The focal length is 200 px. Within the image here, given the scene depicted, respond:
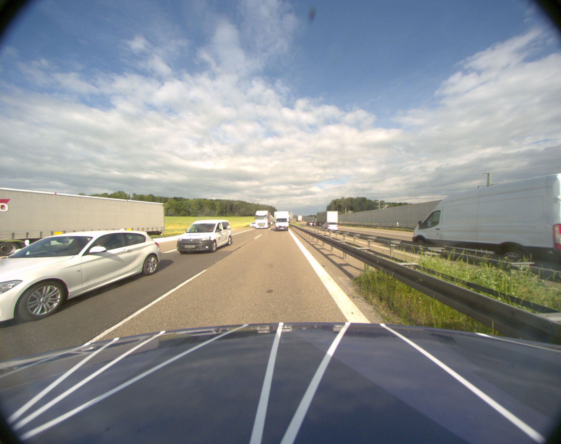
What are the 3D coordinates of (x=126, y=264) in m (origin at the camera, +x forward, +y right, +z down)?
(5.10, -4.01, 1.04)

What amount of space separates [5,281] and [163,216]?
71.5 feet

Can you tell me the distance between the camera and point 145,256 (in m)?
5.83

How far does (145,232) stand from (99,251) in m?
18.5

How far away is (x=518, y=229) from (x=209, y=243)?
1115 cm

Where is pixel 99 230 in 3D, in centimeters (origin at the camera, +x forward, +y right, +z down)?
(1659, -1535, 49)

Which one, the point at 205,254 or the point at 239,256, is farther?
the point at 205,254

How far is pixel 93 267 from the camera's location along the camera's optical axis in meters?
4.21

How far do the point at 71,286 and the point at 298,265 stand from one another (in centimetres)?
586

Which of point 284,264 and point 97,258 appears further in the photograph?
point 284,264

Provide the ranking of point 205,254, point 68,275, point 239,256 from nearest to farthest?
point 68,275 < point 239,256 < point 205,254

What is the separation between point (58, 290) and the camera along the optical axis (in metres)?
3.52

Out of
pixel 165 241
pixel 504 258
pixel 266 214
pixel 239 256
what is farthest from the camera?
pixel 266 214

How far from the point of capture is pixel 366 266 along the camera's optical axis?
4.67 m

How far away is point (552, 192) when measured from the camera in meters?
4.91

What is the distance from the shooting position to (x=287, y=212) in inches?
1251

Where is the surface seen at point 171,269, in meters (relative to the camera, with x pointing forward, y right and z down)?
(7.34, -4.11, 1.68)

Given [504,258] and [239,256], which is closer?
[504,258]

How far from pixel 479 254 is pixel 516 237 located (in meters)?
1.30

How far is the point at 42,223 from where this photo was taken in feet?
43.8

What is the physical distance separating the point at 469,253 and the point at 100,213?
2407 centimetres

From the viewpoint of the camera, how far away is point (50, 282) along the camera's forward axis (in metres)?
3.43

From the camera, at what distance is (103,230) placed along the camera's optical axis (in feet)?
55.3
